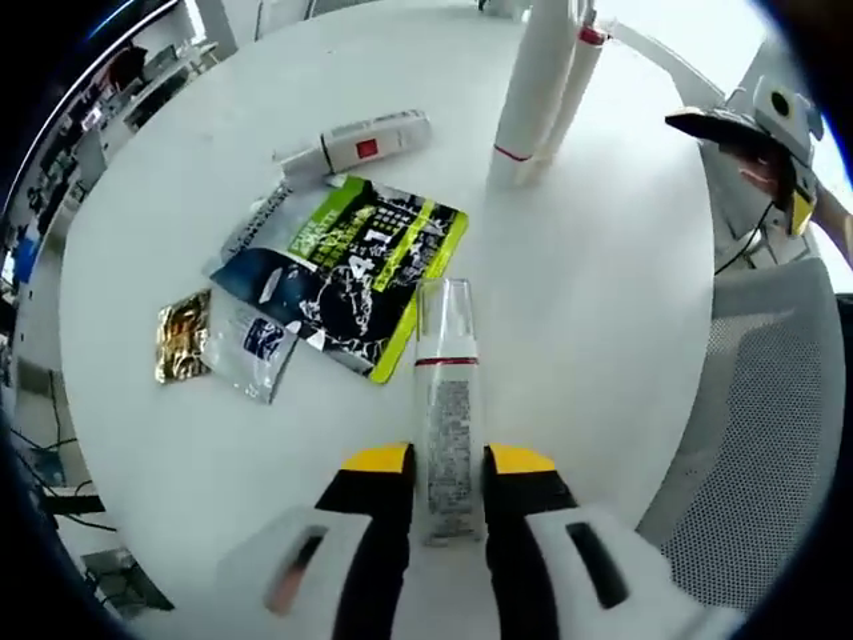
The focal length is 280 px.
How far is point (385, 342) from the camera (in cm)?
15.1
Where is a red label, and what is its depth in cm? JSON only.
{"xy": [365, 147], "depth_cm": 17.6}
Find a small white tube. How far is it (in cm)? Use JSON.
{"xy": [448, 412], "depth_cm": 10.2}
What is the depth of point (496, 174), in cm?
18.1
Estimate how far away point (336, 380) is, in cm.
14.6
